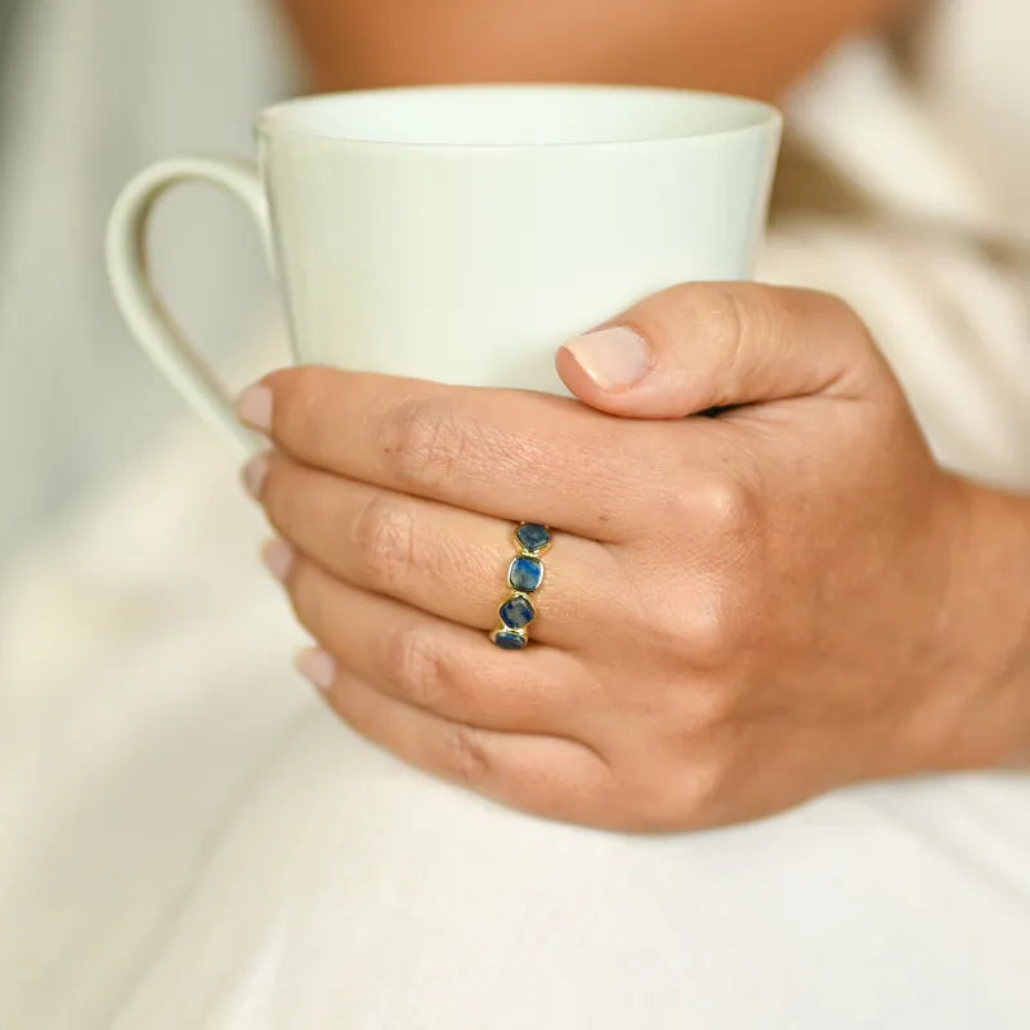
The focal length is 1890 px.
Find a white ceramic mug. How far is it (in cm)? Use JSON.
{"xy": [468, 224], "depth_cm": 28.9}
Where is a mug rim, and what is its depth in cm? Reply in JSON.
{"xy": [734, 102], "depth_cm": 32.6}
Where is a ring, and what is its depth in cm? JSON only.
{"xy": [522, 586], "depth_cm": 30.7}
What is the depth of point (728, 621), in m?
0.31
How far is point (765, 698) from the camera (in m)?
0.33
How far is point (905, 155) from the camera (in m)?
0.47
